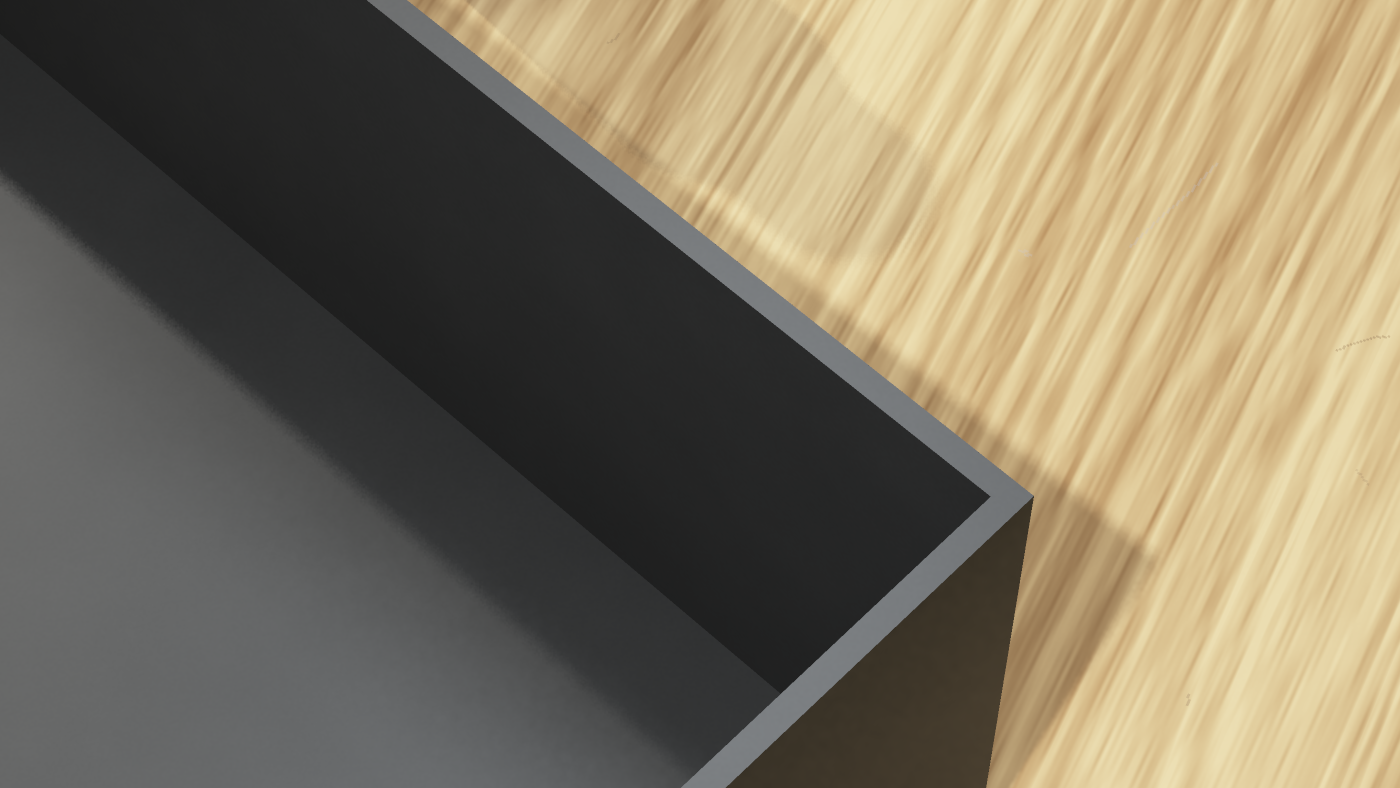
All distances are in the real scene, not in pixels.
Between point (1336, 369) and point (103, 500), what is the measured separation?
237mm

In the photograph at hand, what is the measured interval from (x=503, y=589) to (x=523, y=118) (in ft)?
0.39

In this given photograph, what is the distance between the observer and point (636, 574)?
67.7 centimetres

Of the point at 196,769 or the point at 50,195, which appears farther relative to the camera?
the point at 50,195

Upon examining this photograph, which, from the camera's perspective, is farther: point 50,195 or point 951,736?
point 50,195

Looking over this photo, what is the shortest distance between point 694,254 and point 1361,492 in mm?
177

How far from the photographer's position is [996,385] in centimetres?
70.3

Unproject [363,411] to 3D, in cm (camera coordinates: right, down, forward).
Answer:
(-6.4, 0.3, 69.5)

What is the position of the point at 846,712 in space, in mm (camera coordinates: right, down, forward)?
(22, 48, 546)

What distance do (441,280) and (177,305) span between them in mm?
77

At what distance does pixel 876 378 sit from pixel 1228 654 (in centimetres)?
14.0

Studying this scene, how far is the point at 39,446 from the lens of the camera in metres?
0.69

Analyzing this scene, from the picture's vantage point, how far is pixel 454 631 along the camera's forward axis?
2.199 feet

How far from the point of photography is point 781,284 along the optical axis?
715mm

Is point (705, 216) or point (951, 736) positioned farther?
point (705, 216)

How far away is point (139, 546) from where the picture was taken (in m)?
0.68

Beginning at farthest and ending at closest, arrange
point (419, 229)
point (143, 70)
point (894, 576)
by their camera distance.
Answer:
point (143, 70) > point (419, 229) > point (894, 576)

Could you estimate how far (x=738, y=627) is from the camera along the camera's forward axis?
0.66 metres

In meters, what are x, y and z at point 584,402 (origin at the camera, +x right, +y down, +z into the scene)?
(-0.020, 0.002, 0.643)

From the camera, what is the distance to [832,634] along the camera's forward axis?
2.063ft

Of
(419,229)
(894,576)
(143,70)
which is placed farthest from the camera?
(143,70)

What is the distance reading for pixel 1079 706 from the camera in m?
0.67

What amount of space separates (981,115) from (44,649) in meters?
0.22
